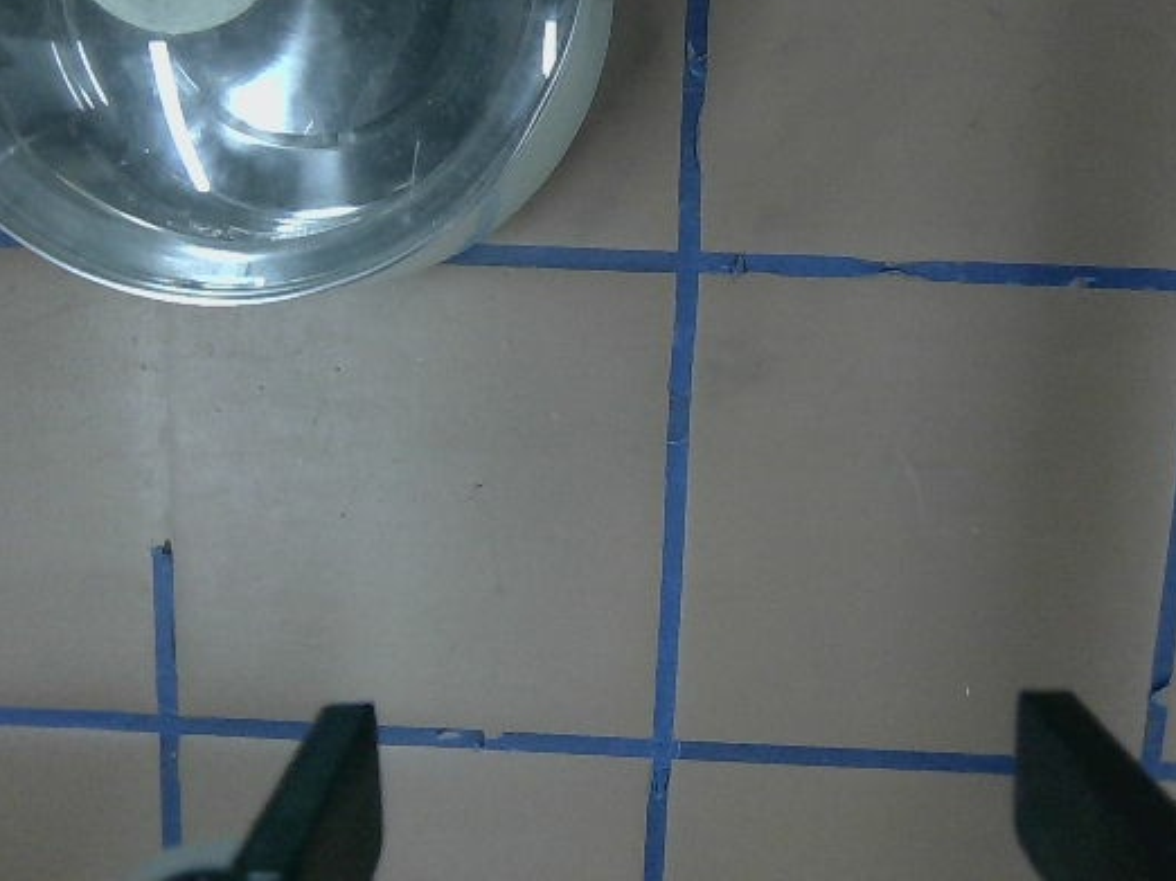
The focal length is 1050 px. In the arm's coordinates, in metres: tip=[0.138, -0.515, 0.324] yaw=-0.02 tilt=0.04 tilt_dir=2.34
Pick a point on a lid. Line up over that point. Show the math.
Lid: at (190, 109)
Going straight down, the gripper lands at: (660, 404)
Gap right in the picture ≈ -0.185 m
Gap up in the picture ≈ 0.131 m
Picture right, in the arm's axes = (cos(yaw), sin(yaw)) = (cos(-0.02), sin(-0.02)) = (1.000, -0.020)
Picture up, in the arm's axes = (-sin(yaw), cos(yaw)) = (0.020, 1.000)
Move = gap right × picture right + gap up × picture up = -0.185 × (1.000, -0.020) + 0.131 × (0.020, 1.000) = (-0.182, 0.135) m
Goal = tip + move = (0.138, -0.515) + (-0.182, 0.135) = (-0.044, -0.380) m
Length of the move = √((-0.182)² + 0.135²) = 0.227 m
Lined up before the move (within 0.02 m)? 0.227 ≥ 0.02, so no
